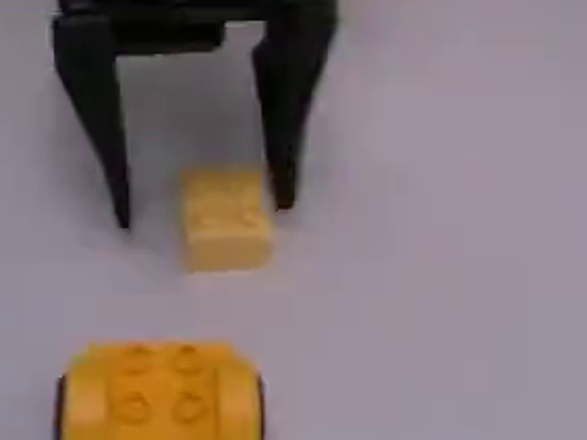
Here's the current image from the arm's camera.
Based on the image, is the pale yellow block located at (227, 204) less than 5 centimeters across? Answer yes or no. yes
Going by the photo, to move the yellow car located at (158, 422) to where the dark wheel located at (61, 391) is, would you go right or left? left
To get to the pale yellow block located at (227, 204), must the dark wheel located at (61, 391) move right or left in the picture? right
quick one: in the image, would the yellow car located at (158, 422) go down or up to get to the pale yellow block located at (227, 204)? up
